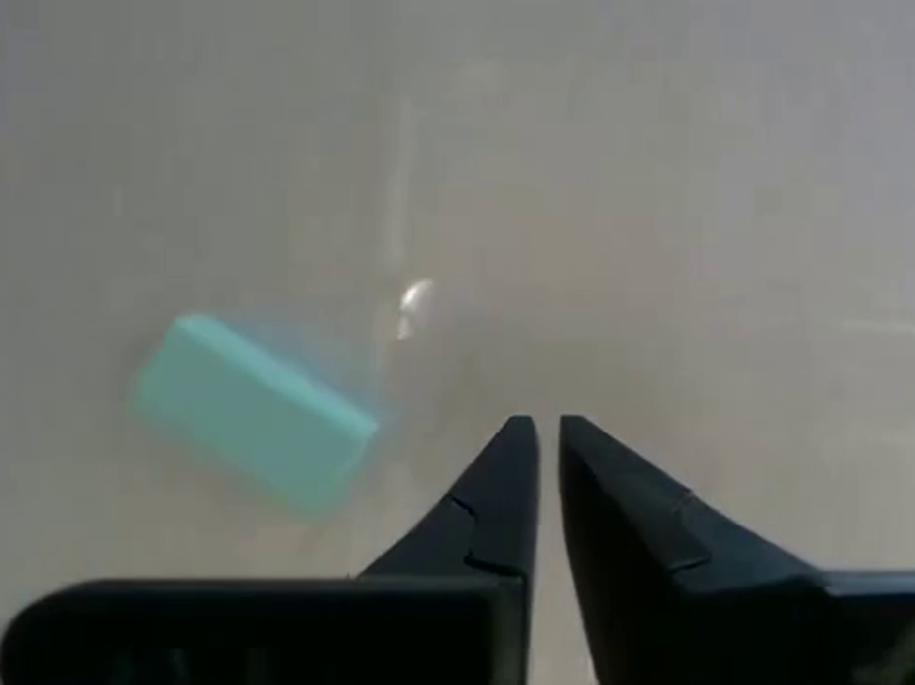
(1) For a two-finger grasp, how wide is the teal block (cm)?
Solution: Something like 3.3 centimeters.
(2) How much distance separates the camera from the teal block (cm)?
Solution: It's about 17.1 centimeters away.
